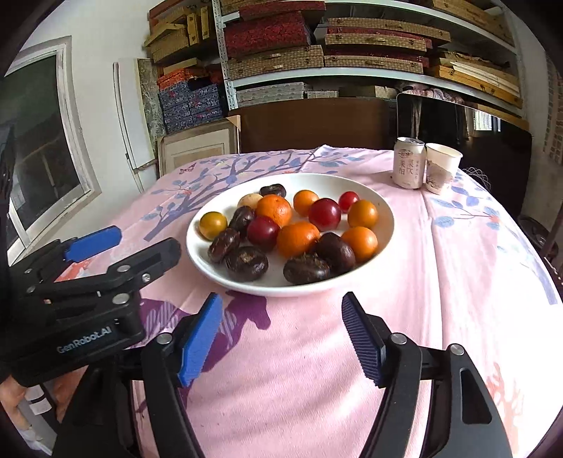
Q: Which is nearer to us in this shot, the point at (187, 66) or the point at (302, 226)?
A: point at (302, 226)
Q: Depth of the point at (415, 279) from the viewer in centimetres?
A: 19.3
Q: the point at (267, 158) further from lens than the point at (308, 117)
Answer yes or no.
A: no
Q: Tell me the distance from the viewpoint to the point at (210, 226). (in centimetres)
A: 25.3
